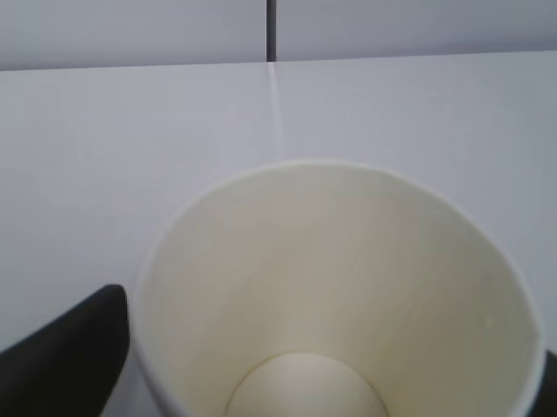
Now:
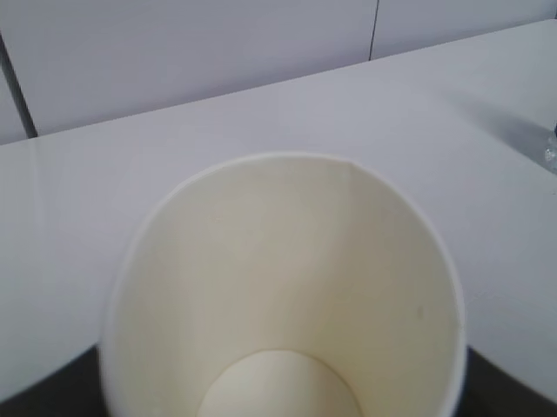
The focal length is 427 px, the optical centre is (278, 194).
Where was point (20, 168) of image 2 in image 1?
[260, 85]
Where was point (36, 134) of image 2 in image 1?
[274, 59]
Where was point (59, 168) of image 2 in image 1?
[297, 92]
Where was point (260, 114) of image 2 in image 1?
[524, 78]
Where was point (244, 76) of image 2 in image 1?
[504, 35]
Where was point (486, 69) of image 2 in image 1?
out of view
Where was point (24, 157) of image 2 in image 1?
[264, 77]
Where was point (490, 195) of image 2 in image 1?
out of view
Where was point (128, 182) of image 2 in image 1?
[368, 118]
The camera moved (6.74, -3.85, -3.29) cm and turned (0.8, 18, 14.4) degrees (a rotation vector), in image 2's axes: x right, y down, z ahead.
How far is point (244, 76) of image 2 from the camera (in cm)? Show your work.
In image 1: (504, 35)
Lens distortion: small
Corrected for the turn = (504, 35) rotated by (-0.8, -18, -14.4) degrees = (313, 25)
Parallax in x = 313 − 244 = 69 px
Pixels from centre = 313 − 278 = 35 px
Depth = (focal length × move right − pixels from centre × move ahead) / parallax = (427 × 6.74 − 35 × (-3.29)) / 69 = (2877.98 − (-115.15)) / 69 = 2993.13 / 69 = 43.4 cm
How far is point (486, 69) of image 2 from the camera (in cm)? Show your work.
In image 1: out of view, so can't triangulate
Depth by eye ≈ 49.5 cm
